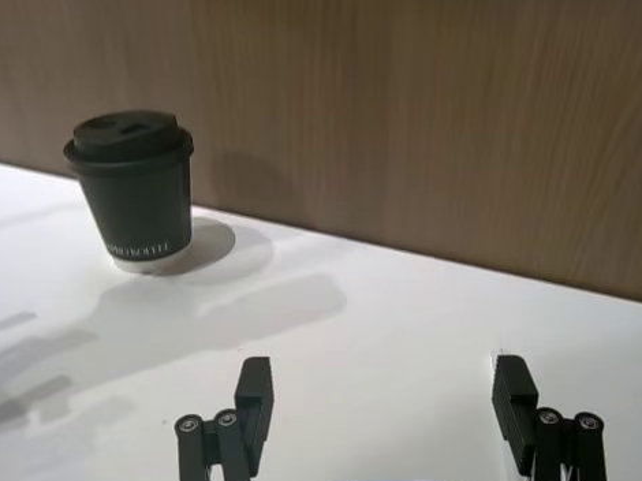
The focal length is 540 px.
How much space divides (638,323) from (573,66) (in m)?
0.193

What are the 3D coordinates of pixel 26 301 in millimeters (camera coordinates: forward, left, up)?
(424, 227, -47)

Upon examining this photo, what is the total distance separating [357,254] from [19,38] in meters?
0.366

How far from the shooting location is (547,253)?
15.64 inches

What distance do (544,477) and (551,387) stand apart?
0.218 metres

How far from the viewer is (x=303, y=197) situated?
46.1 centimetres

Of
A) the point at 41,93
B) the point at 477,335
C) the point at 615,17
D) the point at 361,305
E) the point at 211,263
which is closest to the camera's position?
the point at 615,17

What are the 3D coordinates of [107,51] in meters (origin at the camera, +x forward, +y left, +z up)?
(0.475, 0.183, 0.162)

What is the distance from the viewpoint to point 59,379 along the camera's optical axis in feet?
1.135

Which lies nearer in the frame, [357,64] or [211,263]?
[357,64]

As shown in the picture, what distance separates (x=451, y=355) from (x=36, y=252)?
371 mm

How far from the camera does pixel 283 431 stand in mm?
303

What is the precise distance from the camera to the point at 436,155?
0.397m

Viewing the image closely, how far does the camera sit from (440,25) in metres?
0.355

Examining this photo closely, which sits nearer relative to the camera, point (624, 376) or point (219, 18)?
point (624, 376)

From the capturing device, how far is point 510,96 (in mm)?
357

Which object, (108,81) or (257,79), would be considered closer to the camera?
(257,79)

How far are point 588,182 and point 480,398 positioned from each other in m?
0.166

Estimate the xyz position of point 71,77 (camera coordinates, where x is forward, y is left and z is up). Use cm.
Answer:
(50.3, 22.6, 14.8)

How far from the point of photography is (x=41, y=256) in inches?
19.03

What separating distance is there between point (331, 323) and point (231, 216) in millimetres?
166

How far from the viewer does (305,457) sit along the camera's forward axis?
0.943 ft

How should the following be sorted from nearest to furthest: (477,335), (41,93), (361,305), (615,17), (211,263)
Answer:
(615,17) < (477,335) < (361,305) < (211,263) < (41,93)
